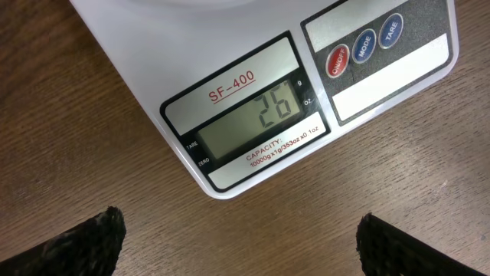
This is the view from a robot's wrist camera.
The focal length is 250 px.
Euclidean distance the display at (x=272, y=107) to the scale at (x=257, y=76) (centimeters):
1.7
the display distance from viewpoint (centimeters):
12.1
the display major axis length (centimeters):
4.9
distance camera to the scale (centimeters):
11.4
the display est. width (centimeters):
1.7
